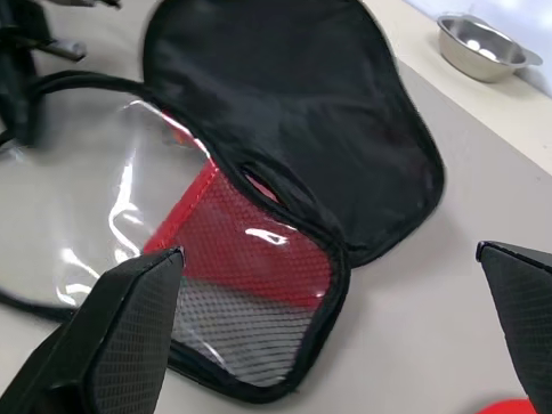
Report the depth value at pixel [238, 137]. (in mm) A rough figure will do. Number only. 339
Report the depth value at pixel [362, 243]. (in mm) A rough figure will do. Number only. 314
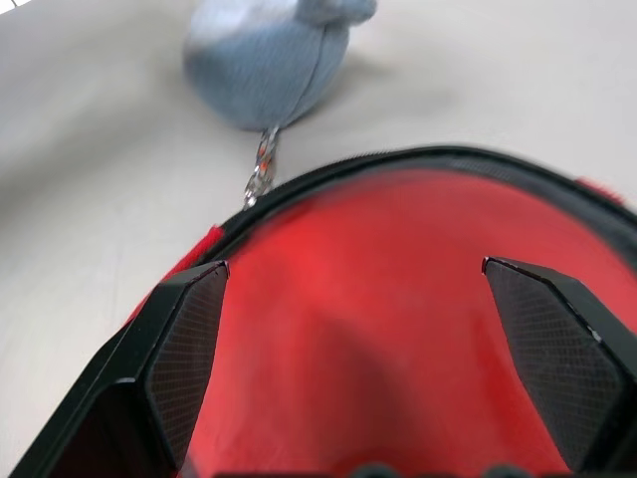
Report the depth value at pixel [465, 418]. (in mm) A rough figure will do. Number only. 83
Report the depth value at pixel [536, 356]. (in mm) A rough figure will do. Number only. 80
